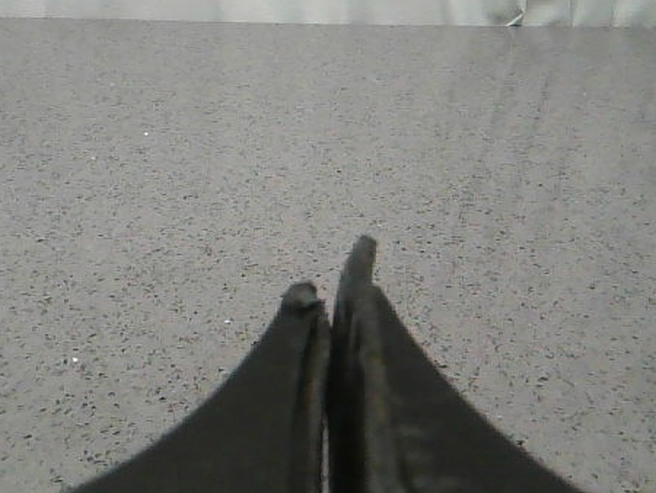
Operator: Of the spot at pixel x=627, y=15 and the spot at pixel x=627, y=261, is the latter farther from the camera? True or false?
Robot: False
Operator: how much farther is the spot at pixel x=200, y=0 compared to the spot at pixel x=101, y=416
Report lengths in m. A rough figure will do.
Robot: 0.44m
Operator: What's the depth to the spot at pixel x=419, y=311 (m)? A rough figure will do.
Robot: 0.38m
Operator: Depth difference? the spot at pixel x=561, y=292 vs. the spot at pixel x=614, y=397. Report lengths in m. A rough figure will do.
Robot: 0.06m
